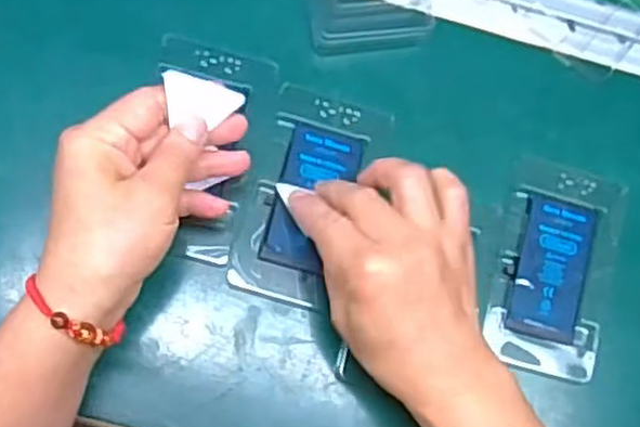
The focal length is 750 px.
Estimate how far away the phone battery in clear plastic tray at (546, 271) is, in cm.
45.7
